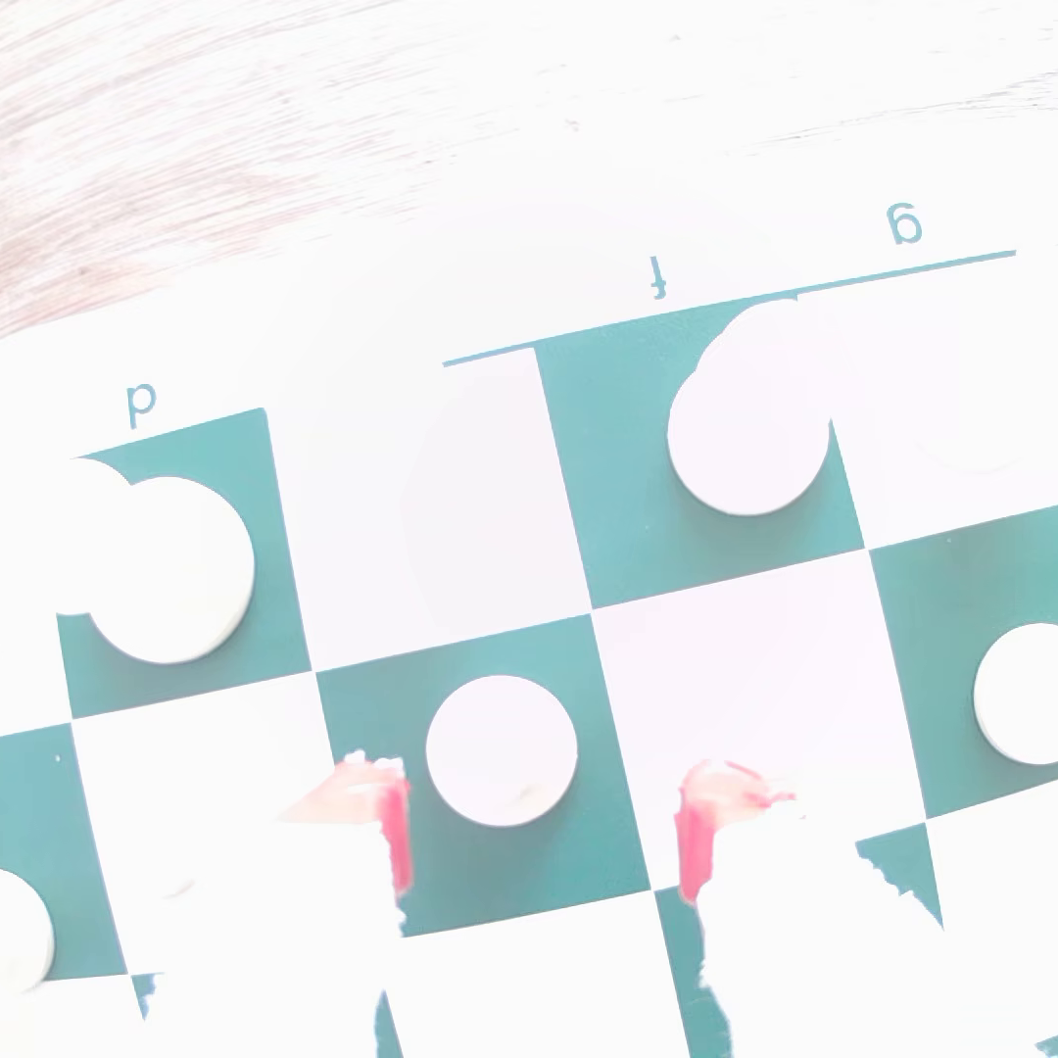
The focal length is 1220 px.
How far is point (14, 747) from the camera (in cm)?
15.7
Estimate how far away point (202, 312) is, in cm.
16.5
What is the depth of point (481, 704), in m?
0.15
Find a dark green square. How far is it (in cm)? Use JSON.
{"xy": [497, 872], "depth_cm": 15.3}
